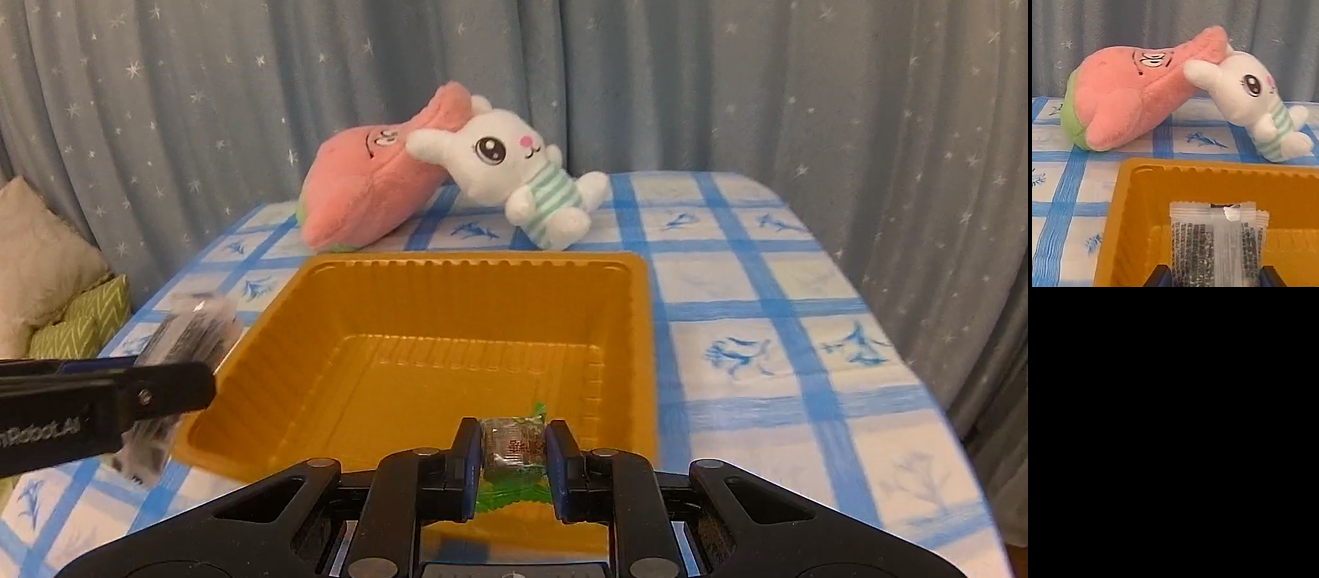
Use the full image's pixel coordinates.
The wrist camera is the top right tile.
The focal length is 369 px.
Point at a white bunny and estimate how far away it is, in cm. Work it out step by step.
Pixel: (1256, 104)
Endpoints: (1216, 63), (1306, 155)
Size in the image = √((1306 − 1216)² + (155 − 63)²) = 129 px
True size ≈ 16.3 cm
Distance from the camera = focal length × true size ÷ size in the image = 369 × 16.3 ÷ 129 = 46.6 cm
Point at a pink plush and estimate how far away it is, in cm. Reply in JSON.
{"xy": [1133, 95], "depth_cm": 42.6}
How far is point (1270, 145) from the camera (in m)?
0.473
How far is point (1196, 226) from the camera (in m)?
0.161
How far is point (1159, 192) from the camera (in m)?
0.352
